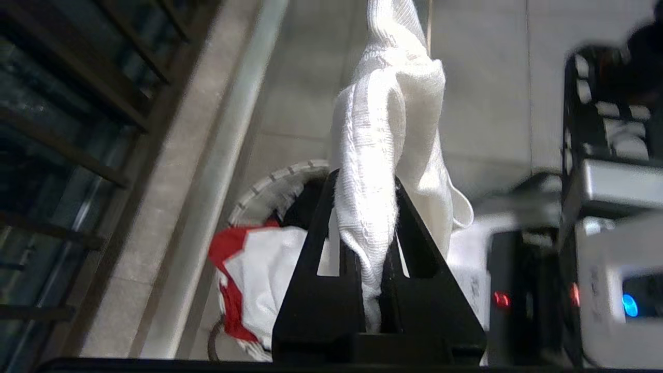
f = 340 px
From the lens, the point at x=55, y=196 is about 22.9 inches away.
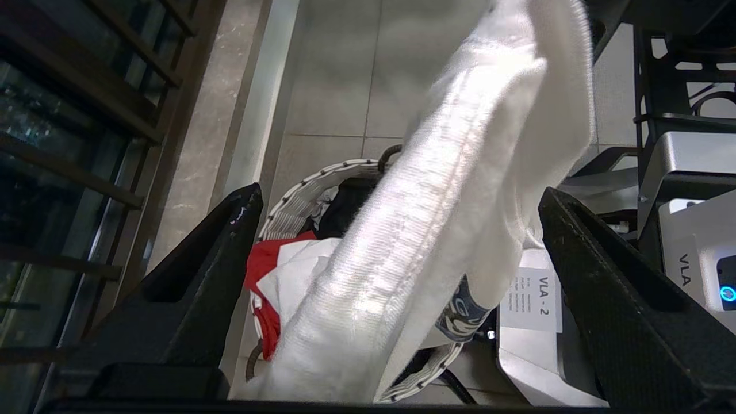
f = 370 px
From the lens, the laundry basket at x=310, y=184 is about 24.9 inches away.
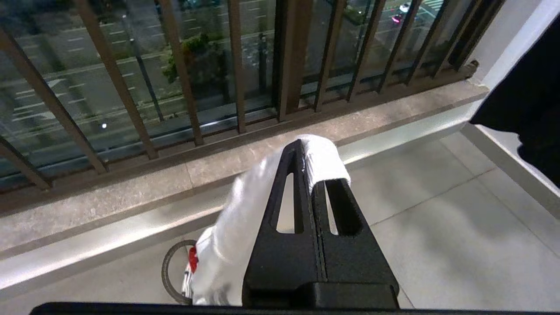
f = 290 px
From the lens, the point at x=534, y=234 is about 42.5 inches away.
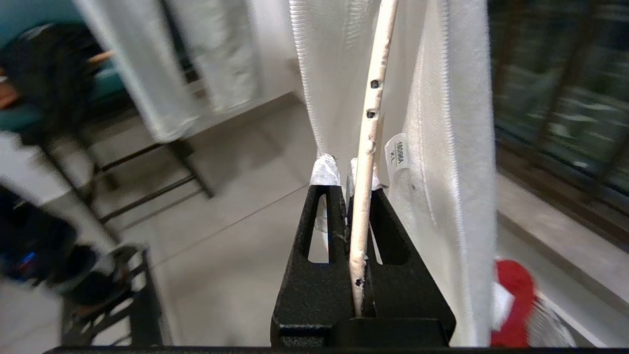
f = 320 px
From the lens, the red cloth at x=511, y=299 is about 19.3 inches away.
